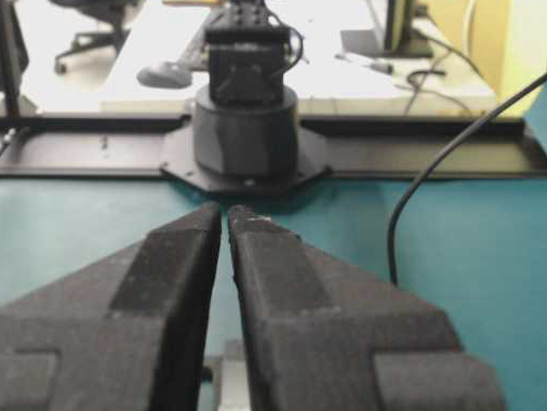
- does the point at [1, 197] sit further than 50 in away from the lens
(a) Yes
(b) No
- b
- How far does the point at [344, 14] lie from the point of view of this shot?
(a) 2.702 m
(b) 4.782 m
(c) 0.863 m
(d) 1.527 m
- d
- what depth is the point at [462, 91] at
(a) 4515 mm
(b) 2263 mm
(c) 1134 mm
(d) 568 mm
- c
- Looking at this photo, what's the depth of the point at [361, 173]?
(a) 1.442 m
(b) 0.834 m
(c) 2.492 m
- b
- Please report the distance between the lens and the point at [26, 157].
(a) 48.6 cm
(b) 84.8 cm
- b
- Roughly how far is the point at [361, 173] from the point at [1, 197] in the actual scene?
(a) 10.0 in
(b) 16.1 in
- b
